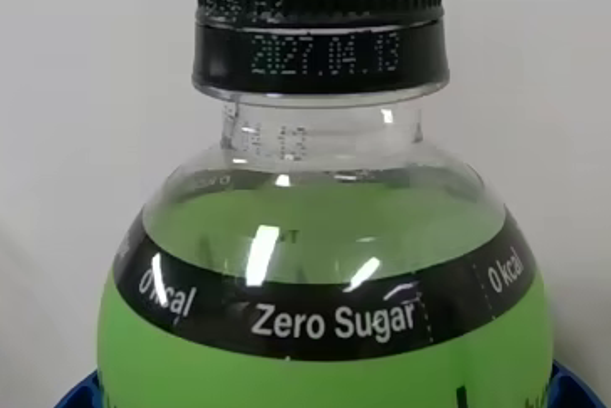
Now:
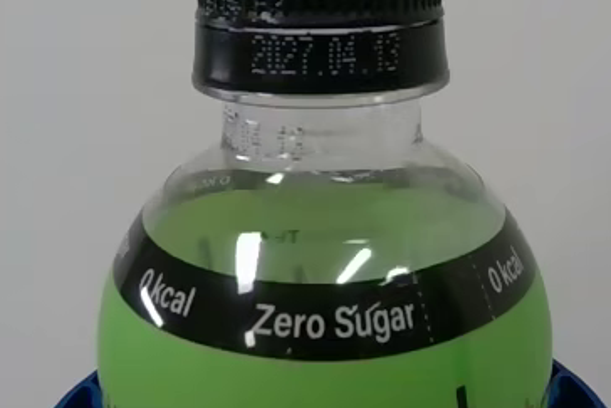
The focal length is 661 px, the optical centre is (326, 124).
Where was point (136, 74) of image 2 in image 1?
out of view
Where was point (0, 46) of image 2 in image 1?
out of view
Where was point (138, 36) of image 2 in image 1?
out of view
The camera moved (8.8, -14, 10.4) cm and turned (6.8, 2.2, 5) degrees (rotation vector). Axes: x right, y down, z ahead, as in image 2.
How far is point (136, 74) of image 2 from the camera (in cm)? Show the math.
In image 1: out of view, so can't triangulate
Depth by eye ≈ 35.2 cm
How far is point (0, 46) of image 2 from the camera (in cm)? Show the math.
In image 1: out of view, so can't triangulate
Depth by eye ≈ 38.6 cm
